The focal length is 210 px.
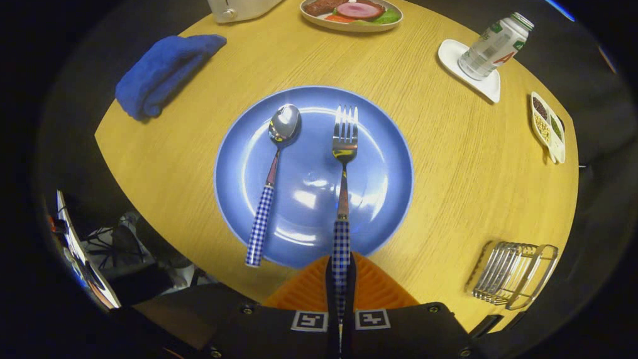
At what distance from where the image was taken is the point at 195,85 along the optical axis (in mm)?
263

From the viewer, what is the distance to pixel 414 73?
250 mm

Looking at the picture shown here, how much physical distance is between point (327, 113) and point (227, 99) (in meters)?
0.15

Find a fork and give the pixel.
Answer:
(344, 148)

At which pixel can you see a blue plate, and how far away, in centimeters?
(375,192), 21.3 centimeters

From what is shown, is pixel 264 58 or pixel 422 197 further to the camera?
pixel 264 58

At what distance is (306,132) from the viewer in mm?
228

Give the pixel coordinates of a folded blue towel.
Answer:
[164, 70]

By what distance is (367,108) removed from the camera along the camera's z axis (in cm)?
21.3

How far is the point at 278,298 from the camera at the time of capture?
8.4 centimetres

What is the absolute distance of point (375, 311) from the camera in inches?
2.55

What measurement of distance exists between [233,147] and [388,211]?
0.18 meters

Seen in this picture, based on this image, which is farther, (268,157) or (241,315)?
(268,157)

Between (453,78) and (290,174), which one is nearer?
(290,174)

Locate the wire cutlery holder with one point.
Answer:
[513, 275]

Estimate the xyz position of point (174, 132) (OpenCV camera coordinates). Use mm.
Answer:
(-224, -79, 250)

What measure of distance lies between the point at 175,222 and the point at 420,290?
33.2 centimetres

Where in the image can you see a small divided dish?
(548, 127)

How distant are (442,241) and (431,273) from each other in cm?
4.8

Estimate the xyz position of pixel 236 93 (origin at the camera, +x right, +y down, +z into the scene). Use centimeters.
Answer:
(-12.2, -13.7, 25.4)

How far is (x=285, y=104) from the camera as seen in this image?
217mm

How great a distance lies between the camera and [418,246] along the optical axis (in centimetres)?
20.8

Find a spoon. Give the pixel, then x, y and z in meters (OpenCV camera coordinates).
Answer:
(271, 183), at (-0.048, 0.005, 0.204)
